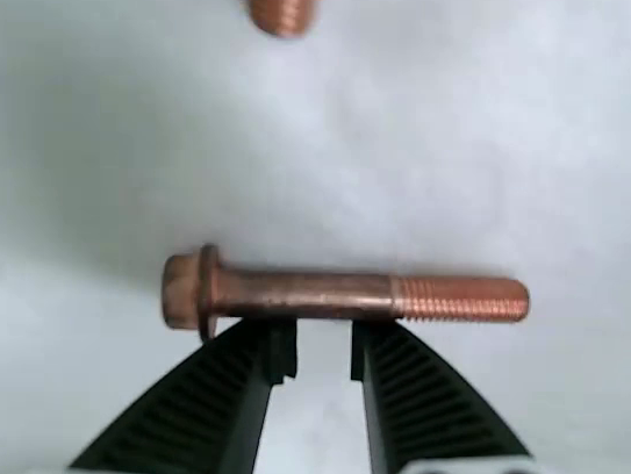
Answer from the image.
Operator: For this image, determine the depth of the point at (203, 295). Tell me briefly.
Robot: 4.4 inches or so.
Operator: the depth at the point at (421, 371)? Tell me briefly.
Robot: Around 4.1 inches.
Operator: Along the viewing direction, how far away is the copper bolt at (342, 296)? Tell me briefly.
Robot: 4.5 inches, roughly.
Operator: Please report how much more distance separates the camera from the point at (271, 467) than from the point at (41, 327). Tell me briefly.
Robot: 1.7 inches, approximately.
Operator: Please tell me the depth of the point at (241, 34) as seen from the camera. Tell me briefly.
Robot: 3.4 inches from the camera.
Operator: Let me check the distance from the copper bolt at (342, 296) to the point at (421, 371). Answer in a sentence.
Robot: I get 0.9 inches.
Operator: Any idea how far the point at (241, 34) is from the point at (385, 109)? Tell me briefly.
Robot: About 1.1 inches apart.
